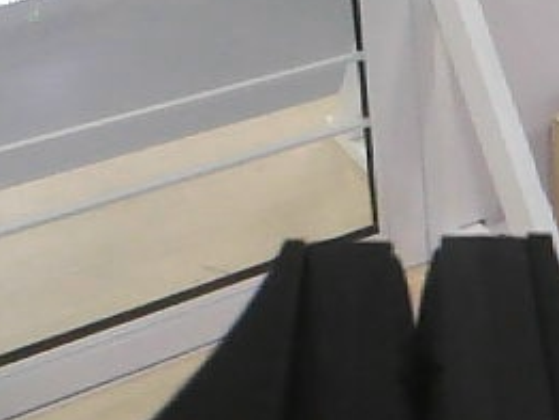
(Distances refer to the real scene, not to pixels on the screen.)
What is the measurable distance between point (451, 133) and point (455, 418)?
1462 mm

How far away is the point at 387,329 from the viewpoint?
0.105 meters

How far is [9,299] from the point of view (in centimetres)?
141.8

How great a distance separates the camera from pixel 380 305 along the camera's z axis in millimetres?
108

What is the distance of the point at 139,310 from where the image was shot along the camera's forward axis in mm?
1493

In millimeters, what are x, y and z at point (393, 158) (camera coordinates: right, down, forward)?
(161, -71, 1511)

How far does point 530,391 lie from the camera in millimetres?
93

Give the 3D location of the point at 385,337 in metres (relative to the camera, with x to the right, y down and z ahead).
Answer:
(0.010, 0.012, 0.104)

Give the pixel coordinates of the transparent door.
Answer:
[139, 5]

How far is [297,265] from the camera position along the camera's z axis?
0.117m

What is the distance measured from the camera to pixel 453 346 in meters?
0.099

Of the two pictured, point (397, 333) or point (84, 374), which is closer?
point (397, 333)

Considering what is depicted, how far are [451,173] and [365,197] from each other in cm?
13.3

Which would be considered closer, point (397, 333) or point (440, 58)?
point (397, 333)

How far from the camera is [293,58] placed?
139.5 centimetres

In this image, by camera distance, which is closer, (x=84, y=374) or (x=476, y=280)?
(x=476, y=280)

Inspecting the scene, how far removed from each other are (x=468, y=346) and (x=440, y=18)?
1336 mm
